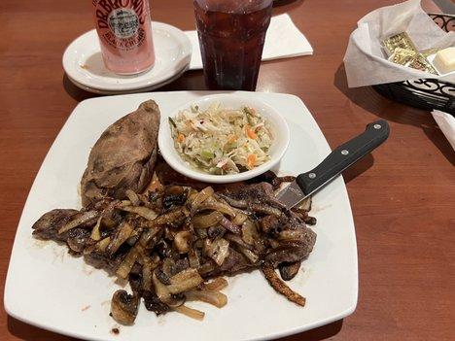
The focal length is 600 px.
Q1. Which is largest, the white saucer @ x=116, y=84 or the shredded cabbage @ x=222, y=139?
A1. the white saucer

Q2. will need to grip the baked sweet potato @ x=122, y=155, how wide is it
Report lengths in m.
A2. 0.060 metres

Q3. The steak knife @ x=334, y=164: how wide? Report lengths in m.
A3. 0.020 metres

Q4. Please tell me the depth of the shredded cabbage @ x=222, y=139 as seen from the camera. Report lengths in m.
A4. 0.583 metres

